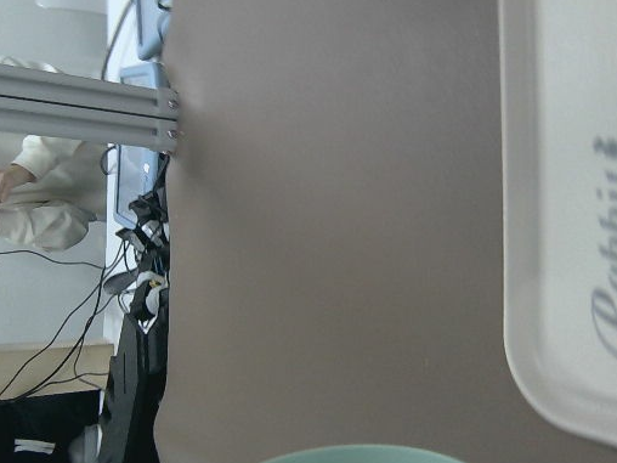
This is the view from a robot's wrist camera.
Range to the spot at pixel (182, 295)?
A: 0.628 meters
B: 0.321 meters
A
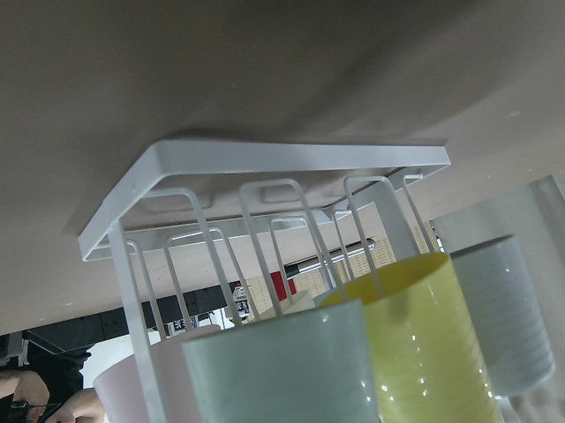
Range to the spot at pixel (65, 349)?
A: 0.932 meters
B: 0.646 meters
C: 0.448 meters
B
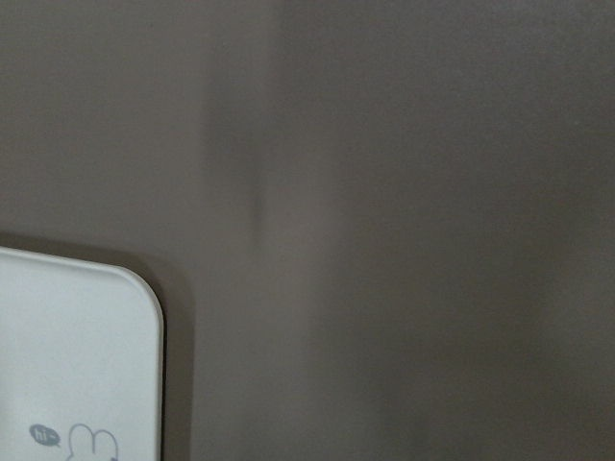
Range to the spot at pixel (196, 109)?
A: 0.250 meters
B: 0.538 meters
A
